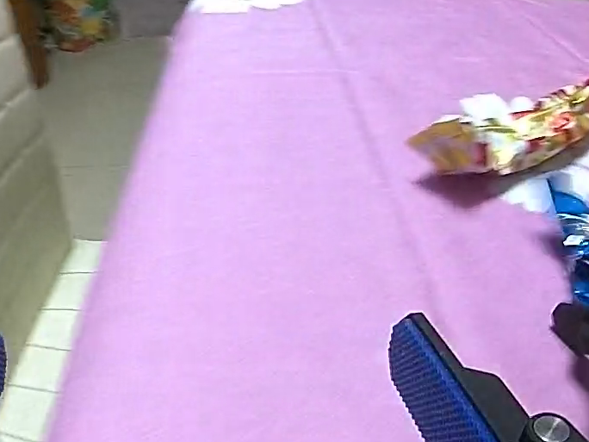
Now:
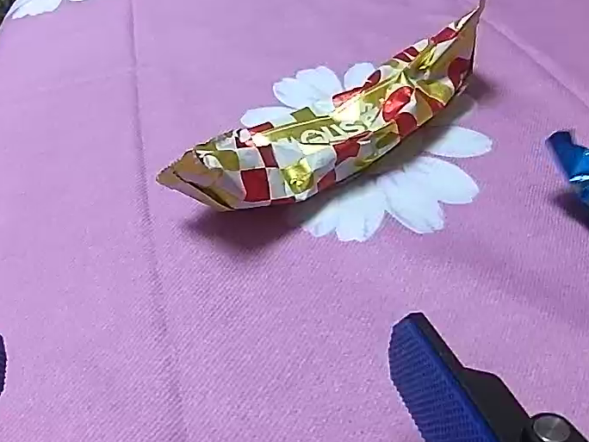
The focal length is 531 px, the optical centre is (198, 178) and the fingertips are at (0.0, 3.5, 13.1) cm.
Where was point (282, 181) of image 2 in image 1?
[493, 158]
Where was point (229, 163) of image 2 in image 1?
[473, 136]
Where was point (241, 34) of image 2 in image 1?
[424, 59]
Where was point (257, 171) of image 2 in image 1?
[483, 144]
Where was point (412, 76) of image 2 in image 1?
[570, 106]
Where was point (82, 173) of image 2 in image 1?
[321, 138]
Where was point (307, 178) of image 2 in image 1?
[509, 160]
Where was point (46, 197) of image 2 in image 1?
[293, 151]
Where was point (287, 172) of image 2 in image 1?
[495, 153]
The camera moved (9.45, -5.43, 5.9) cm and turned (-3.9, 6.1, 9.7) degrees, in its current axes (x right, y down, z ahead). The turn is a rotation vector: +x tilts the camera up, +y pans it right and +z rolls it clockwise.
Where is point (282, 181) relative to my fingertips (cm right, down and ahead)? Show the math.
Same point in image 1: (493, 158)
Lens distortion: too large to triangulate
Depth by eye ≈ 20.9 cm
Right of the camera = (x - centre x) · depth / focal length = (282 - 198) · 20.9 / 531 = 3.3 cm
Down from the camera = (y - centre y) · depth / focal length = (181 - 178) · 20.9 / 531 = 0.1 cm
Offset = (right, down, depth) - fingertips = (3.3, 0.1, 20.9) - (0.0, 3.5, 13.1) = (3.3, -3.4, 7.8) cm
Between the fingers? no
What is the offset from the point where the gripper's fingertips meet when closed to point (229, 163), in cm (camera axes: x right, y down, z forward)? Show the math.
Same point in image 1: (473, 136)
Lens distortion: too large to triangulate
Depth by eye ≈ 19.7 cm
Right of the camera = (x - centre x) · depth / focal length = (229 - 198) · 19.7 / 531 = 1.2 cm
Down from the camera = (y - centre y) · depth / focal length = (163 - 178) · 19.7 / 531 = -0.6 cm
Offset = (right, down, depth) - fingertips = (1.2, -0.6, 19.7) - (0.0, 3.5, 13.1) = (1.2, -4.1, 6.6) cm
Between the fingers? no
